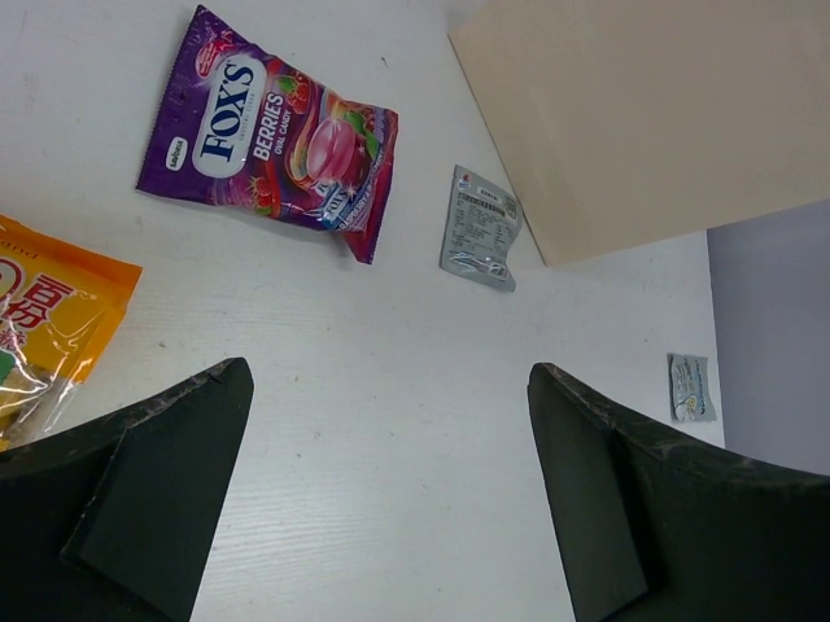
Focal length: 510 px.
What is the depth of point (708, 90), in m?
0.389
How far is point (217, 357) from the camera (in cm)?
34.5
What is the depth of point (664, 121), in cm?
41.9
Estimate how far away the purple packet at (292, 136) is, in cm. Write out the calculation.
Real size ≈ 16.9 cm
Endpoints: (163, 95), (392, 169)
Apparent size = √((392 − 163)² + (169 − 95)²) = 241 px
Depth = focal length × real size ÷ apparent size = 510 × 16.9 ÷ 241 = 35.8 cm
